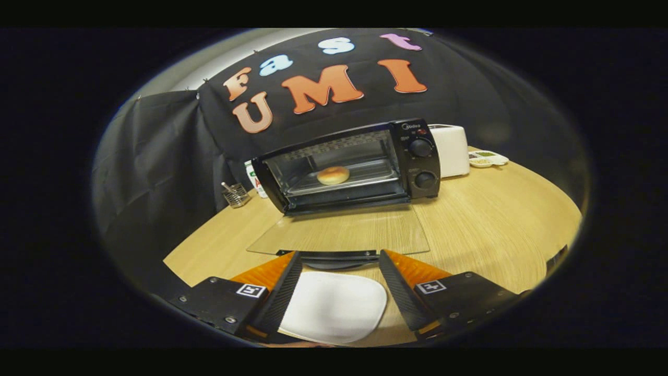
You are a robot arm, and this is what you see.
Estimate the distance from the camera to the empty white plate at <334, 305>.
14.6 centimetres

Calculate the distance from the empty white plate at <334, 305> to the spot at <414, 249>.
13.2 centimetres

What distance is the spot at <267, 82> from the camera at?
64.2 centimetres

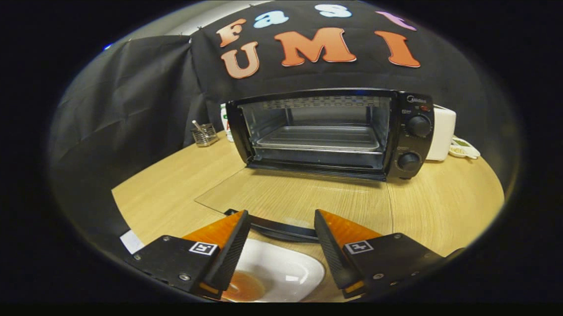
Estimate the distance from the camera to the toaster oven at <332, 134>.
32.4 centimetres

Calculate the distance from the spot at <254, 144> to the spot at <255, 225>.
20.3 centimetres

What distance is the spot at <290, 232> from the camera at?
16.5 centimetres

